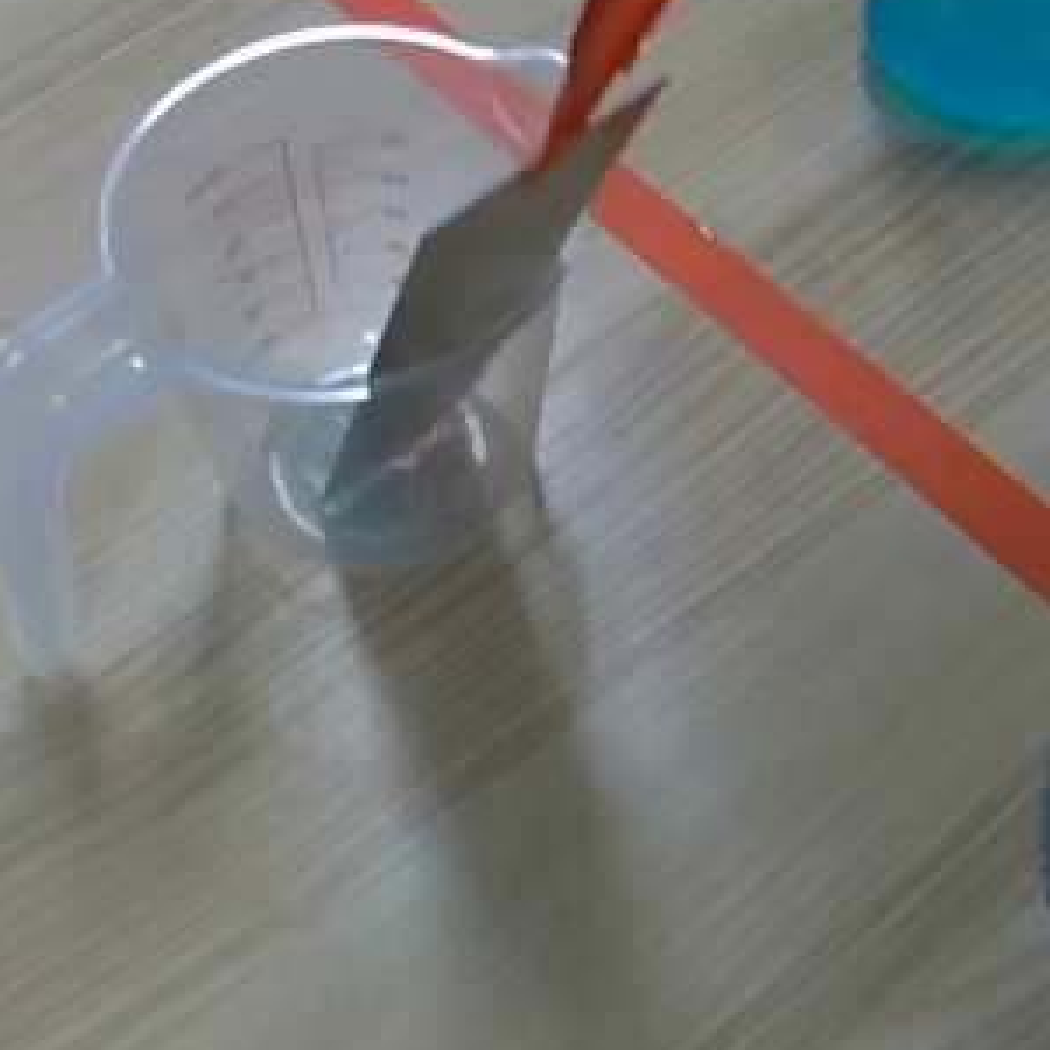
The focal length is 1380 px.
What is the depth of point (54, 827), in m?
0.312
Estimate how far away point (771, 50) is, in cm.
39.8
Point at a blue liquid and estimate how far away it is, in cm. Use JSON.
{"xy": [1016, 8], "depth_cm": 33.9}
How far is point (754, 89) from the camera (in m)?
0.391
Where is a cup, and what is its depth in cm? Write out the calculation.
Position in the image: (278, 187)
Edges: (204, 68), (351, 565)
Apparent size = sqrt((351 - 204)**2 + (565 - 68)**2) = 518 px
Real size ~ 11.2 cm
Depth = focal length * real size / apparent size = 1380 * 11.2 / 518 = 29.8 cm
